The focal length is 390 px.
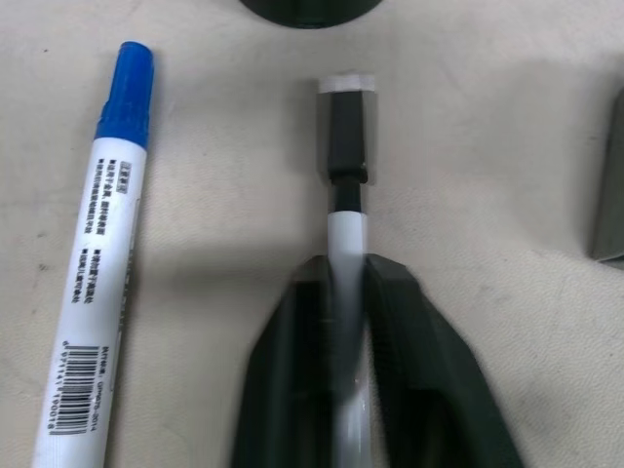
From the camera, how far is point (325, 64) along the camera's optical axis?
0.384ft

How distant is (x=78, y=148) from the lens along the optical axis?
0.357 feet

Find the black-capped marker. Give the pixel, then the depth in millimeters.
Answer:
[346, 194], 100 millimeters

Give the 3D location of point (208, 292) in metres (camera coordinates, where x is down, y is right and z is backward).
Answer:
(0.016, -0.028, -0.101)

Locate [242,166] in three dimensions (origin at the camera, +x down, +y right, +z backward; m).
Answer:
(-0.019, -0.021, -0.109)

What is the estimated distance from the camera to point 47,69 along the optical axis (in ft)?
0.377

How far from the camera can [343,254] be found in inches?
3.75

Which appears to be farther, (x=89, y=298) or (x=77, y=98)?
(x=77, y=98)

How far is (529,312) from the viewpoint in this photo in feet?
0.329

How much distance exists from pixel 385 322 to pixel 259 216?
0.161ft

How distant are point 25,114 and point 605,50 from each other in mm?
176

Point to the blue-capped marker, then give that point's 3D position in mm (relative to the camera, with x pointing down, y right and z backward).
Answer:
(97,292), at (14, -53, -93)

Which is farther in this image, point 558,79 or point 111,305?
point 558,79

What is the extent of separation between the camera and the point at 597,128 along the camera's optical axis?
0.367 ft

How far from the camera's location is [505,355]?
97 millimetres

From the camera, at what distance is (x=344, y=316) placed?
91mm

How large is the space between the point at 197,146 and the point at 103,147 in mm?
24

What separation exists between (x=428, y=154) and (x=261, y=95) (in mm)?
52
